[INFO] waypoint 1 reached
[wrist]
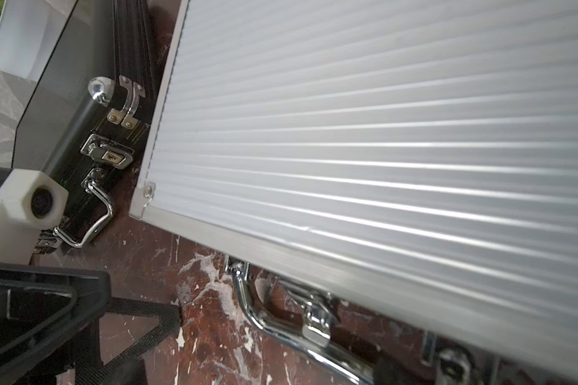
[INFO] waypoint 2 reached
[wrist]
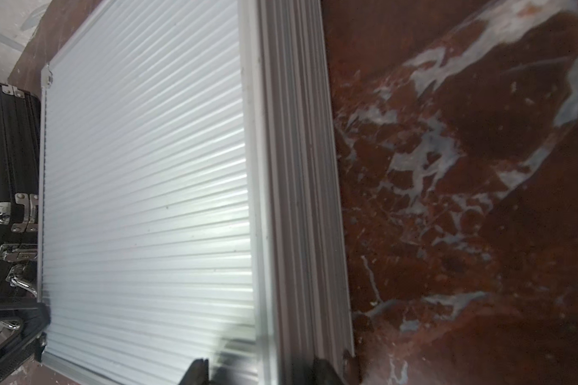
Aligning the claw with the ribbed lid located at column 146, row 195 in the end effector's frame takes 5.3 cm left and 3.3 cm up.
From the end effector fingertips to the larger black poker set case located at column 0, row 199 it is 32.4 cm.
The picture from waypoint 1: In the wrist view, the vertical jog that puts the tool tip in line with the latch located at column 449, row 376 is 0.9 cm down.
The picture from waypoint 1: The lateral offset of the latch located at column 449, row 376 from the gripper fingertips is 7.0 cm right.
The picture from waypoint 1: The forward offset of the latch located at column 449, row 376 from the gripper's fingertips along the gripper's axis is 0.6 cm.
